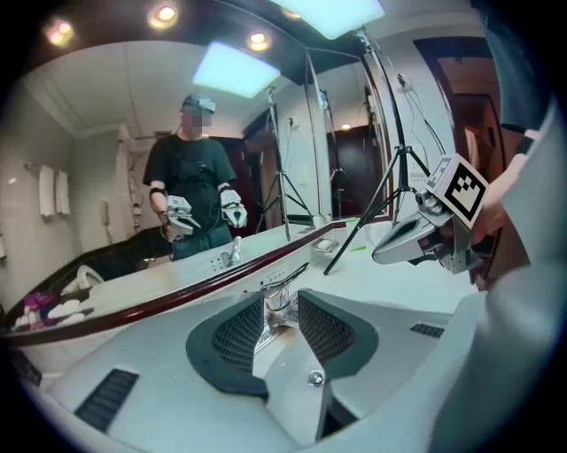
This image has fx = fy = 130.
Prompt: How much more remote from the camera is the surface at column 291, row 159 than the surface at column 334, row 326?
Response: 979 millimeters

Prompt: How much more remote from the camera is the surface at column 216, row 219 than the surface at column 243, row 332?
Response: 737 millimeters

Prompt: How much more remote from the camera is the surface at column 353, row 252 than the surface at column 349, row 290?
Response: 217 millimeters

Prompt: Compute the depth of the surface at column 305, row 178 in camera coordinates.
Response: 1007 millimeters

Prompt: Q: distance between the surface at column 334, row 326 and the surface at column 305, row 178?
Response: 1046 millimeters

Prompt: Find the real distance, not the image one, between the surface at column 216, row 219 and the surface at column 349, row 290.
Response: 807 millimeters

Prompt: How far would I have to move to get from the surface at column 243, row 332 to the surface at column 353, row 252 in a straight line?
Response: 607 millimeters

